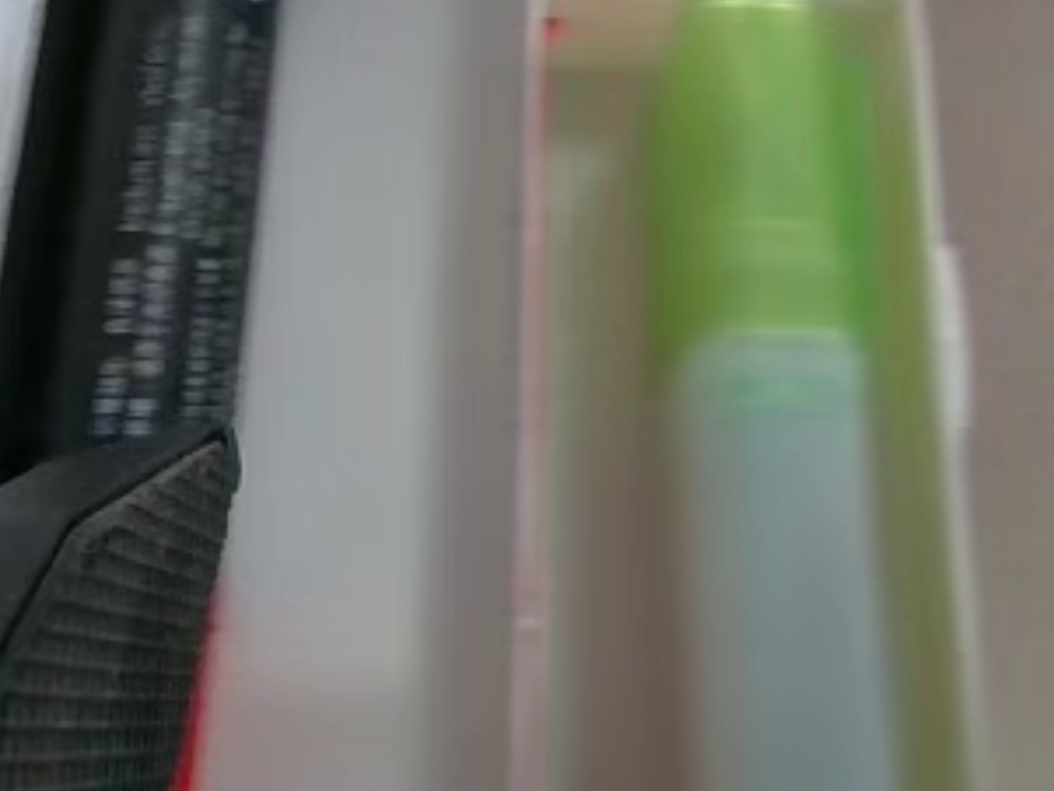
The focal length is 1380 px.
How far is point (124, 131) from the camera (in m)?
0.139
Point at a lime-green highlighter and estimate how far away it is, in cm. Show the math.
Pixel: (758, 141)
Endpoints: (688, 610), (880, 598)
Size in the image = sqrt((880 - 688)**2 + (610 - 598)**2) = 192 px
Real size ~ 1.9 cm
Distance = focal length * real size / size in the image = 1380 * 1.9 / 192 = 13.7 cm
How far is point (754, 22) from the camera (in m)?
0.148
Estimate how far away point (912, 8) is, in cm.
15.8
